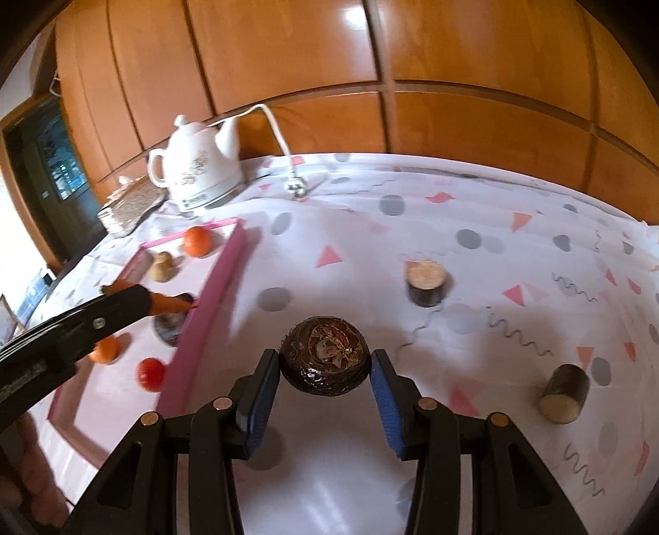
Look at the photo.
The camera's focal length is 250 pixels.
* **gripper opening for the dark carved round fruit at pixel [323, 355] (mm):** 42
* **distance camera to the dark carved round fruit at pixel [323, 355] (mm):** 111
* **3D distance between the dark carved round fruit at pixel [323, 355] and the red fruit at pixel [152, 370] (mm):** 144
* **the red fruit at pixel [152, 370] range from camera (mm):** 156
